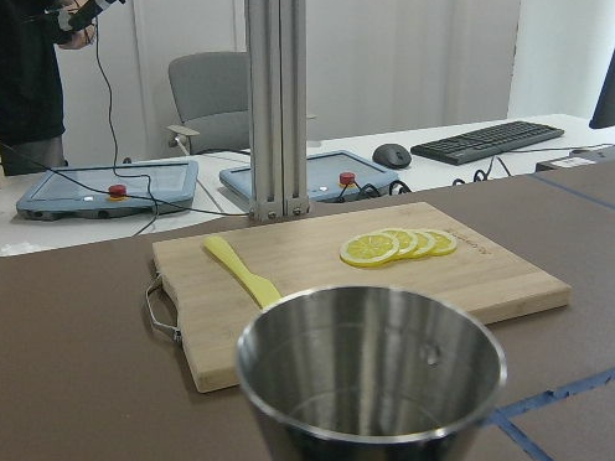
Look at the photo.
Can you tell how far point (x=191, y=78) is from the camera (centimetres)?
227.6
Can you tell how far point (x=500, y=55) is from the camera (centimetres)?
237.3
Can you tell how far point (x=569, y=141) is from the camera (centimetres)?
144.4
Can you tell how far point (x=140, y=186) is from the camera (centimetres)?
104.4
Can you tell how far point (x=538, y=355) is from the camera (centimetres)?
44.3
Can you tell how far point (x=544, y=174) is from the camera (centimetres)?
86.2
